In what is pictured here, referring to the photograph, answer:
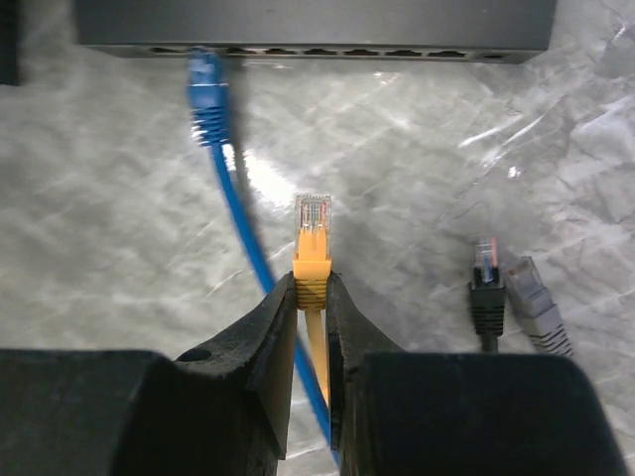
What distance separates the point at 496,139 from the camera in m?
0.148

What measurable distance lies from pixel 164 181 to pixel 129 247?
0.123ft

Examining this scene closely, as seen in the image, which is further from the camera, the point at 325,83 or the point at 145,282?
the point at 145,282

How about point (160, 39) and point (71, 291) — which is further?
point (71, 291)

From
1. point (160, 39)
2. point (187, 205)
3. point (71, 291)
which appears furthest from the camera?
point (71, 291)

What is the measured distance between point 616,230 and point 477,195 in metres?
0.055

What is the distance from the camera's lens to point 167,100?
0.532ft

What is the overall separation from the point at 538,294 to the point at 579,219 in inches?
1.32

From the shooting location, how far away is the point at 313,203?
134 mm

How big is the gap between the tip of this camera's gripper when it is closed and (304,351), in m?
0.047

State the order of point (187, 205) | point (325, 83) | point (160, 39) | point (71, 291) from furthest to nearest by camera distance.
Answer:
point (71, 291)
point (187, 205)
point (325, 83)
point (160, 39)

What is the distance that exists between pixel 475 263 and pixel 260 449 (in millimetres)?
114

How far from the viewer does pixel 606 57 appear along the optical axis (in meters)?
0.136

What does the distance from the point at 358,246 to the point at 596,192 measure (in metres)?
0.094

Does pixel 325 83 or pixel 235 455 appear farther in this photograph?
pixel 325 83

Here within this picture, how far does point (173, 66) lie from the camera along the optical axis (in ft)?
0.519

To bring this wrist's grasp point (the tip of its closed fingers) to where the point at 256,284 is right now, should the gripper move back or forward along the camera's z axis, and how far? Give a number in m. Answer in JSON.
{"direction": "forward", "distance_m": 0.028}

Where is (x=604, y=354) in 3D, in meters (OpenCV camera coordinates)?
(0.117, 0.050, 0.162)

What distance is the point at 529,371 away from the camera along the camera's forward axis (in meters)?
0.033

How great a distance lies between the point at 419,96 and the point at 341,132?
3.2cm

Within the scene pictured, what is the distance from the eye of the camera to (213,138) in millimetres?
149

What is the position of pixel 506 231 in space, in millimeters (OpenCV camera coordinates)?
(73, -2, 156)

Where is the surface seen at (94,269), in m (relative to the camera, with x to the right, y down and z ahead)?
(-0.112, 0.016, 0.188)

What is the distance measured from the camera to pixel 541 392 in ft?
0.103

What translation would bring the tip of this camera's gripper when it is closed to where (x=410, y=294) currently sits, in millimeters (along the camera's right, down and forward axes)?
(42, 7, 19)

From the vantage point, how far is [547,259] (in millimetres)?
156

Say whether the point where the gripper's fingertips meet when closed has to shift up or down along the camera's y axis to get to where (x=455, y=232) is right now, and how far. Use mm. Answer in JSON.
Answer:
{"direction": "up", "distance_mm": 20}
